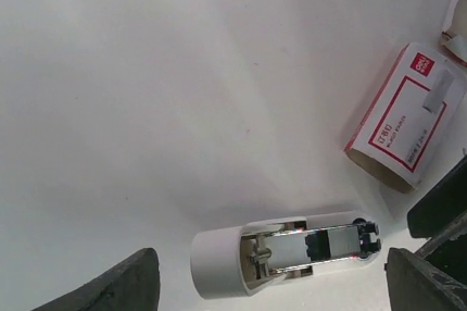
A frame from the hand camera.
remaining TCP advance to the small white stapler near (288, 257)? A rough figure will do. Still 0.03 m.
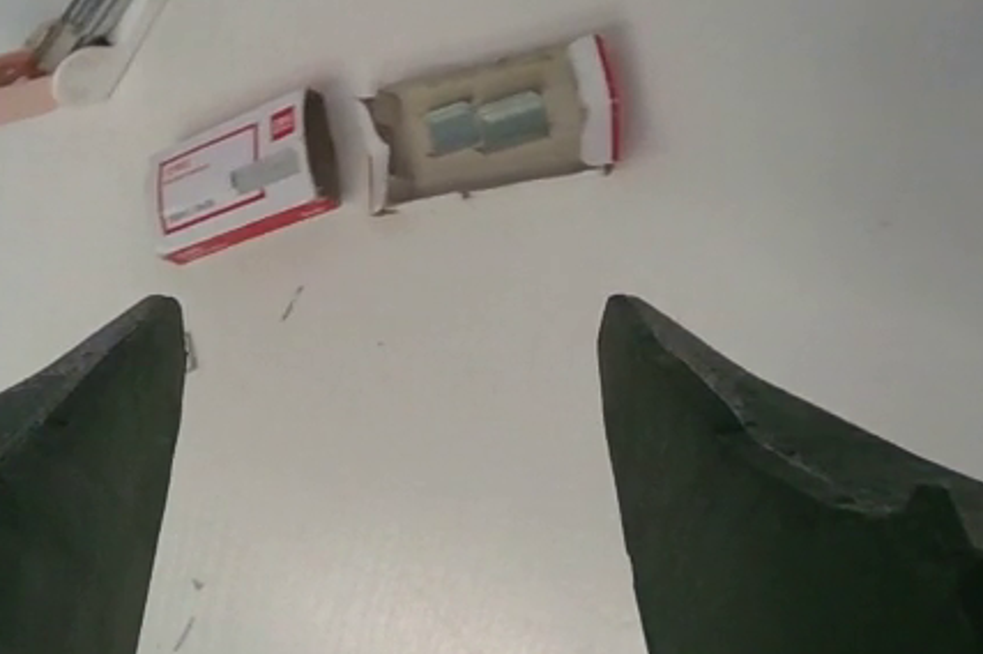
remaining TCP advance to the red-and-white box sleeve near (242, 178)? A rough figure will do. Still 0.12 m.
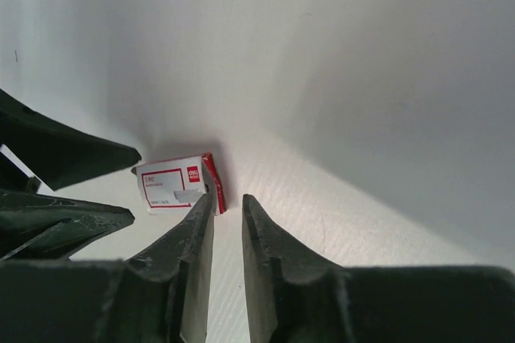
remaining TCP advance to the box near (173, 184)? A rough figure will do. Still 0.04 m.
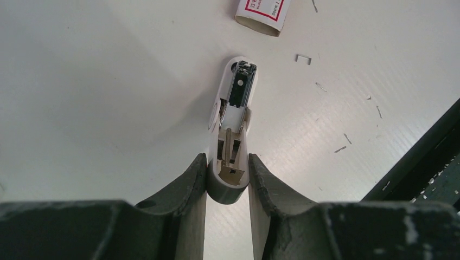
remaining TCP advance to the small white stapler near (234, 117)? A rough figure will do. Still 0.03 m.
